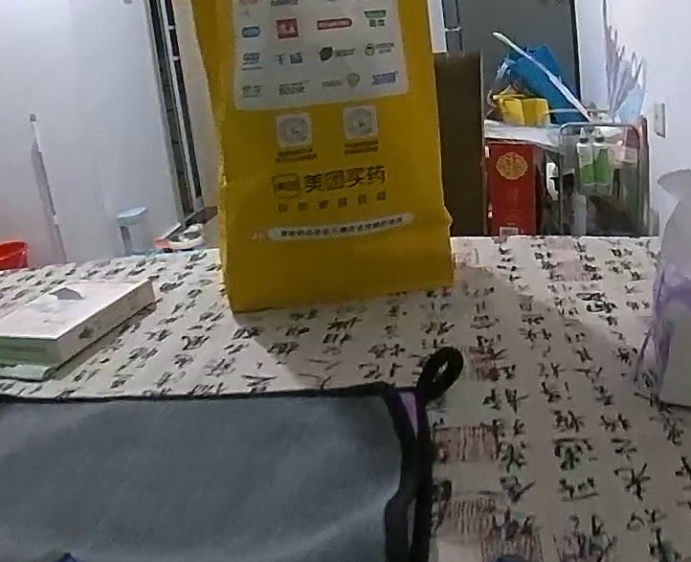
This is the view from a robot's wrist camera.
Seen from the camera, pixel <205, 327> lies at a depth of 545 millimetres.
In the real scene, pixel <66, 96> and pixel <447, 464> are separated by 2845 millimetres, point to point.
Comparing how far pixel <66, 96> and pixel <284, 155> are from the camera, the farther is pixel <66, 96>.
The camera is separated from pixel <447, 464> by 342 millimetres.
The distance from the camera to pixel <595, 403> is 386 millimetres.
